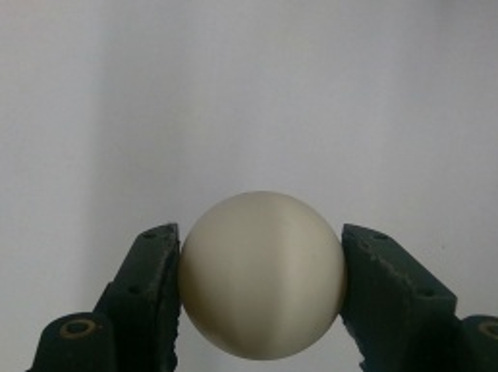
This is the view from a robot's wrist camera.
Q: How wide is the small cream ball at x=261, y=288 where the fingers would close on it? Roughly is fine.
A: Just about 33mm.
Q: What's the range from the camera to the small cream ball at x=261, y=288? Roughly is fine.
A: Close to 79mm.
